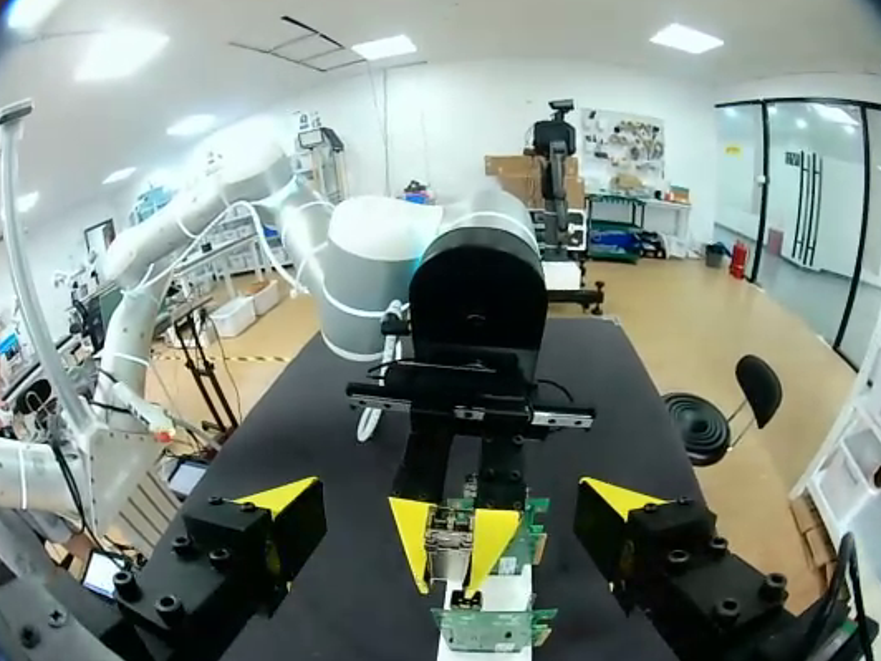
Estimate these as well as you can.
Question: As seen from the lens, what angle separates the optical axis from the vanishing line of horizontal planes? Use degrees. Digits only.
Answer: 27

